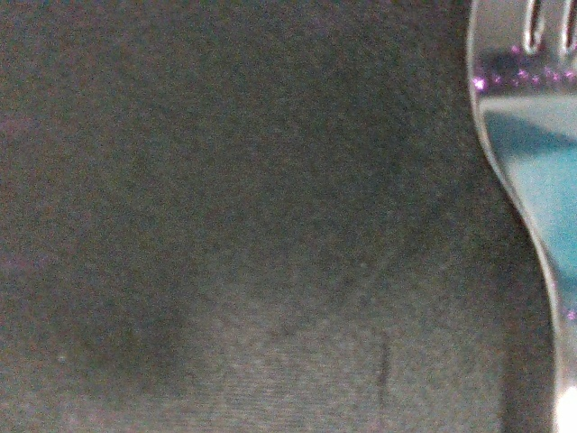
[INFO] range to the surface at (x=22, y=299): 3.3 inches
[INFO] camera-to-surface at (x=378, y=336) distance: 3.3 inches
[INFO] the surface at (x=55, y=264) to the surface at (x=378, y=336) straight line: 2.0 inches
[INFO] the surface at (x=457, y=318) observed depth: 3.2 inches
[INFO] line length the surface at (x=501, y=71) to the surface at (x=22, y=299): 3.1 inches
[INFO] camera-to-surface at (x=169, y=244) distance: 3.3 inches
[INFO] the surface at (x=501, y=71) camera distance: 3.1 inches
